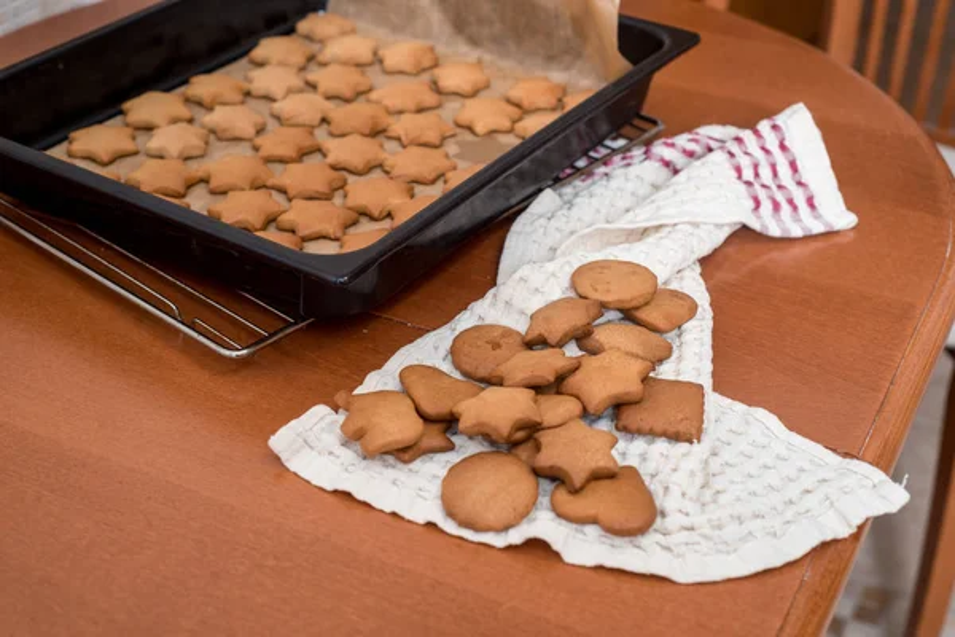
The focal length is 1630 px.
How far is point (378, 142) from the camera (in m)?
1.293
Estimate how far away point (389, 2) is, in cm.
148.4
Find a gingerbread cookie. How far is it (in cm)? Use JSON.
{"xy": [608, 504], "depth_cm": 93.5}
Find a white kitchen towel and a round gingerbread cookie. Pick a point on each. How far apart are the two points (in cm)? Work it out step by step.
White kitchen towel: at (737, 445), depth ≈ 99.6 cm
Round gingerbread cookie: at (489, 491), depth ≈ 94.3 cm
Gap in the image plane ≈ 15.4 cm
Depth gap = 99.6 − 94.3 = 5.3 cm
Straight-line distance = √(gap in the image plane² + depth gap²) = √(15.4² + 5.3²) = 16.3 cm
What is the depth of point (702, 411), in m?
1.006
